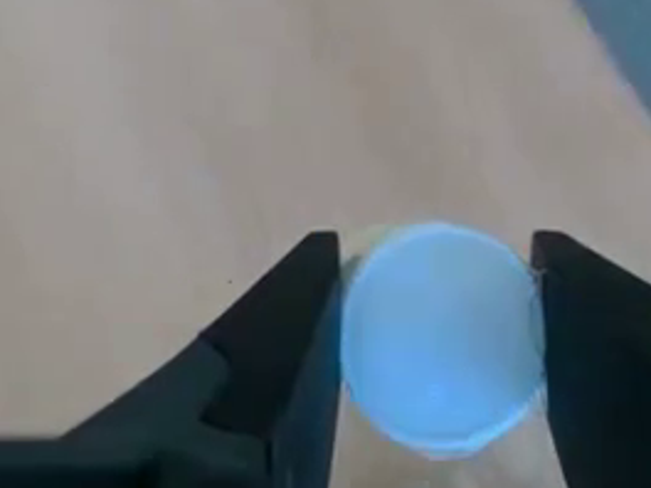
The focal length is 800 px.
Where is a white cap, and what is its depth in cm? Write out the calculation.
Position in the image: (440, 333)
Endpoints: (441, 223), (441, 457)
Size in the image = 457 − 223 = 234 px
True size ≈ 2.7 cm
Distance from the camera = focal length × true size / size in the image = 800 × 2.7 / 234 = 9.2 cm
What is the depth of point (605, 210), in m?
0.21
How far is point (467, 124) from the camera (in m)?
0.21
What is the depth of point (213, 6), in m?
0.23
